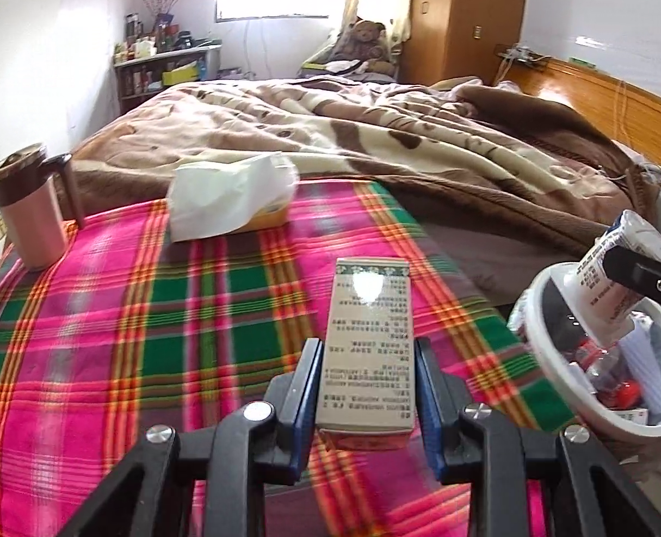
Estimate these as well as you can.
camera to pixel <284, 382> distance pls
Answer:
9 centimeters
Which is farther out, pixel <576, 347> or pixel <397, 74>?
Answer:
pixel <397, 74>
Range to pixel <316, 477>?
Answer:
17 centimeters
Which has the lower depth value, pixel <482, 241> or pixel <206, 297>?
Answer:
pixel <206, 297>
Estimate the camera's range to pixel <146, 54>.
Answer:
169 centimeters
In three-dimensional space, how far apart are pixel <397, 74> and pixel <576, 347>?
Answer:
262 centimeters
